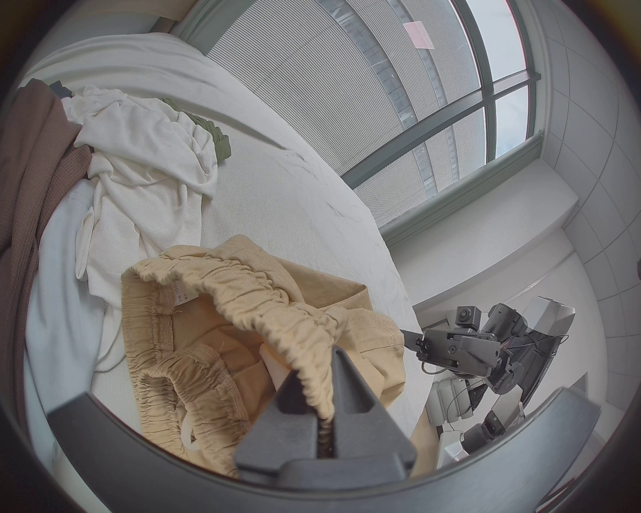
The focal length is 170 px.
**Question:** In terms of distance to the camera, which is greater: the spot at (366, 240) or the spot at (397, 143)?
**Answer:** spot at (397, 143)

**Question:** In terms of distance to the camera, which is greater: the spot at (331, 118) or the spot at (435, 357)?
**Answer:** spot at (331, 118)

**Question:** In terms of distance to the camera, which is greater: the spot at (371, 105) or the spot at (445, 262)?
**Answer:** spot at (445, 262)

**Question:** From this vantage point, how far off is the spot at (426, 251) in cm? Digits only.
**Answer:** 185.1

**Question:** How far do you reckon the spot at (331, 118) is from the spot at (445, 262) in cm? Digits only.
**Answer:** 183.4

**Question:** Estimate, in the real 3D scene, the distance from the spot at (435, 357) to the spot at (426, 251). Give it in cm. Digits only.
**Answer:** 200.7

